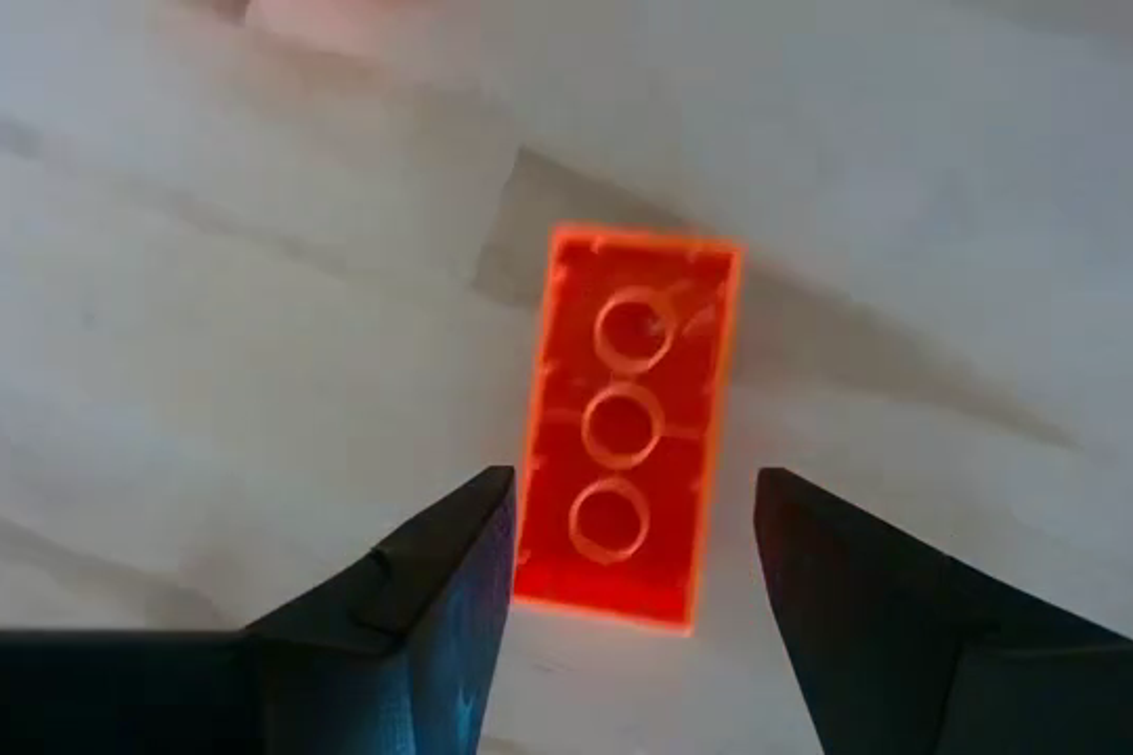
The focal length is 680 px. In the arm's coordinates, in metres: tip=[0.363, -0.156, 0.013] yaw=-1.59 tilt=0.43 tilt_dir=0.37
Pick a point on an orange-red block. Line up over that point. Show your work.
Orange-red block: pixel (626, 428)
Going straight down, the gripper lands at: (651, 498)
Gap right in the picture ~ -0.004 m
Gap up in the picture ~ 0.012 m
Picture right, in the arm's axes = (cos(yaw), sin(yaw)) = (cos(-1.59), sin(-1.59)) = (-0.019, -1.000)
Picture up, in the arm's axes = (-sin(yaw), cos(yaw)) = (1.000, -0.019)
Move = gap right * picture right + gap up * picture up = -0.004 * (-0.019, -1.000) + 0.012 * (1.000, -0.019) = (0.012, 0.004) m
New position = tip + move = (0.363, -0.156) + (0.012, 0.004) = (0.375, -0.152) m
Distance to move = sqrt(0.012**2 + 0.004**2) = 0.013 m
Lined up before the move (within 0.02 m)? 0.013 < 0.02, so yes
